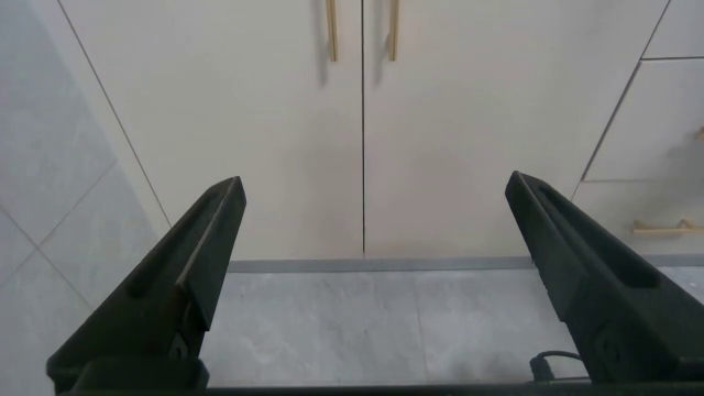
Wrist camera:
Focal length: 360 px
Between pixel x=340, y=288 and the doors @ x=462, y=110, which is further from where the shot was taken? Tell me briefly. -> Between the doors @ x=462, y=110 and pixel x=340, y=288, the greater distance from the camera belongs to pixel x=340, y=288.
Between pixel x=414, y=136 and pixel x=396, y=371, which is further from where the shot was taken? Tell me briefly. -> Between pixel x=396, y=371 and pixel x=414, y=136, the greater distance from the camera belongs to pixel x=396, y=371.
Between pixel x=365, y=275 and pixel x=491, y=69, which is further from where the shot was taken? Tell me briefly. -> Between pixel x=491, y=69 and pixel x=365, y=275, the greater distance from the camera belongs to pixel x=365, y=275.
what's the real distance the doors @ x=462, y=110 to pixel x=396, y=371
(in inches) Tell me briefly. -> A string stretched from the doors @ x=462, y=110 to pixel x=396, y=371 would measure 20.7 inches.
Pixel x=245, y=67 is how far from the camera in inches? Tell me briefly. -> In this image, the depth of pixel x=245, y=67 is roughly 20.3 inches.
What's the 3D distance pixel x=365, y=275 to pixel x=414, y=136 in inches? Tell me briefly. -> Taking depth into account, pixel x=365, y=275 and pixel x=414, y=136 are 17.0 inches apart.
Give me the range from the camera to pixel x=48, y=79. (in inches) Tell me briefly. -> Relative to the camera, pixel x=48, y=79 sits at a depth of 18.9 inches.
